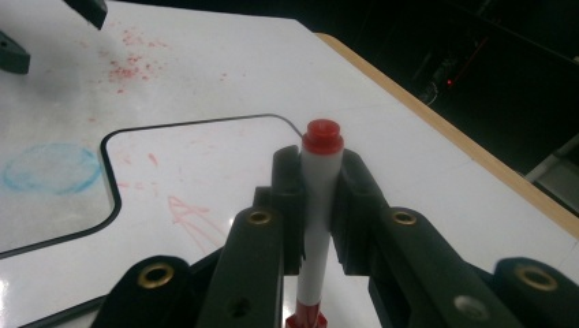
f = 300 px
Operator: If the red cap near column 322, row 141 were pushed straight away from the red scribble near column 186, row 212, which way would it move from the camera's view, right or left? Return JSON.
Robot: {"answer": "right"}
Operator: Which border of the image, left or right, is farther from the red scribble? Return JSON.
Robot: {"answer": "right"}
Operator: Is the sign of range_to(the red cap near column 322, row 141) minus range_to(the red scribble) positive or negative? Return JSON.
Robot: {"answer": "negative"}
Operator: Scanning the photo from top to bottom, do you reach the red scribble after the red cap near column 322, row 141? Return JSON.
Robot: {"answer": "yes"}
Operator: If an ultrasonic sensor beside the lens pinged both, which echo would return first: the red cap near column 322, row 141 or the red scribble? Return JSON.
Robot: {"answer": "the red cap"}
